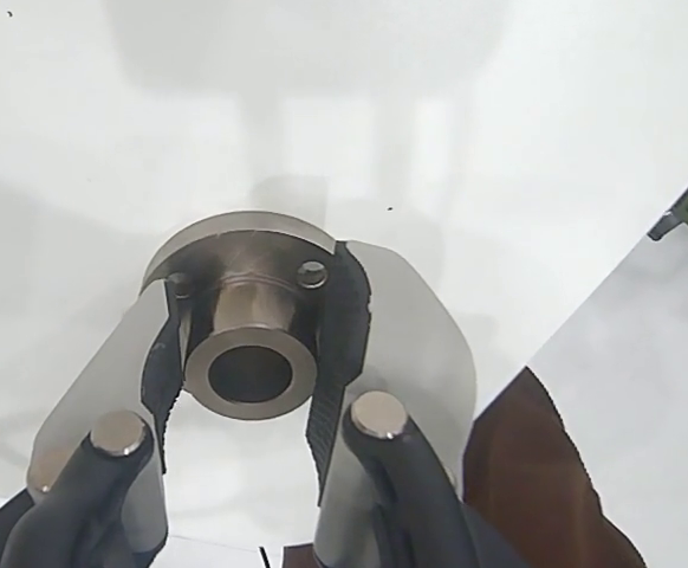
1. Is the metal flanged sleeve seen at (247, 367) farther from the camera than point (420, 566)? True or false?
true
2. Point (103, 168) vs point (669, 259), which is nearer the lens?
point (103, 168)
3. Could you figure out which of point (374, 121) and point (363, 503) is farther away?
point (374, 121)
4. Please give distance of point (406, 105) from the metal flanged sleeve seen at (247, 367).
6.6cm
5. What's the distance from my viewpoint to point (394, 258)?
13.1cm
6. What distance separates point (406, 105) from the camera?
11.6cm
7. What's the straight distance from point (394, 258) over to point (420, 566)?
7.2cm
